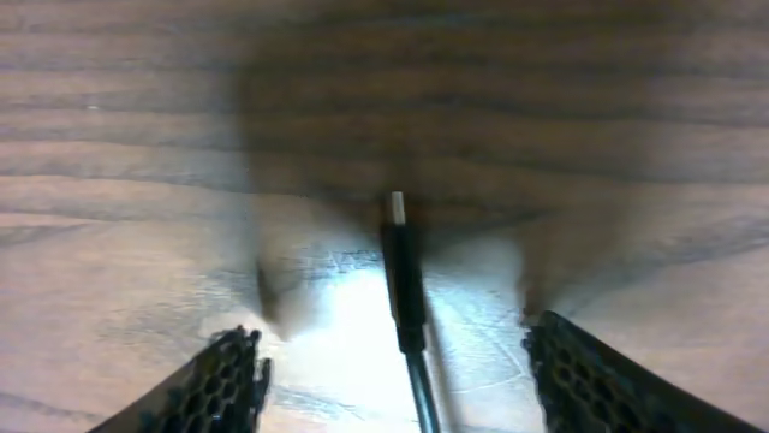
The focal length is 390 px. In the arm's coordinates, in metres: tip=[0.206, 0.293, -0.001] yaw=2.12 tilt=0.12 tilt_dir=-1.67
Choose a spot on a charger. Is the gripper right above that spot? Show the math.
Charger: pixel (404, 283)
Spot straight below the gripper: (384, 328)
Offset right in the image ≈ 0.004 m
Offset up in the image ≈ 0.021 m
Image right, in the arm's axes = (cos(yaw), sin(yaw)) = (cos(2.12), sin(2.12)) = (-0.522, 0.853)
Image up, in the arm's axes = (-sin(yaw), cos(yaw)) = (-0.853, -0.522)
Move = offset right * image right + offset up * image up = 0.004 * (-0.522, 0.853) + 0.021 * (-0.853, -0.522) = (-0.020, -0.008) m
New position = tip + move = (0.206, 0.293) + (-0.020, -0.008) = (0.186, 0.285) m
Length of the move = sqrt((-0.020)^2 + (-0.008)^2) = 0.022 m
Lined up (within 0.02 m)? 0.022 >= 0.02, so no
